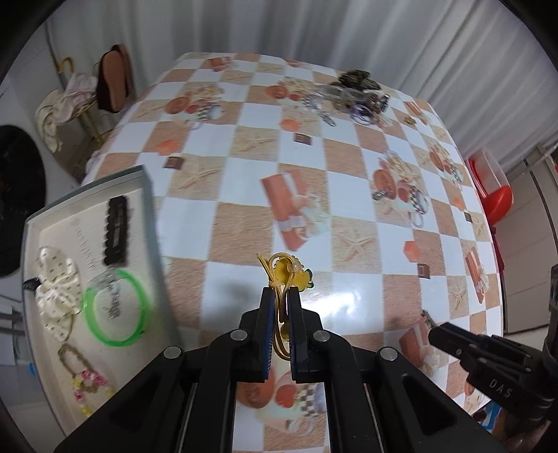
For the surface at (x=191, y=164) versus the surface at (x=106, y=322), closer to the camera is the surface at (x=106, y=322).
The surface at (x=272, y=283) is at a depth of 12.3cm.
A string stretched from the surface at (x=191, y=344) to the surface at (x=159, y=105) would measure 35.8cm.
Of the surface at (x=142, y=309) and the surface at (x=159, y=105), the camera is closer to the surface at (x=142, y=309).
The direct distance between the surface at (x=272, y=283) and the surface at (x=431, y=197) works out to 33.1cm.
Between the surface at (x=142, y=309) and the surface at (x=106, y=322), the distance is 5.0cm.
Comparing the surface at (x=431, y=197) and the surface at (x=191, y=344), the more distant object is the surface at (x=431, y=197).
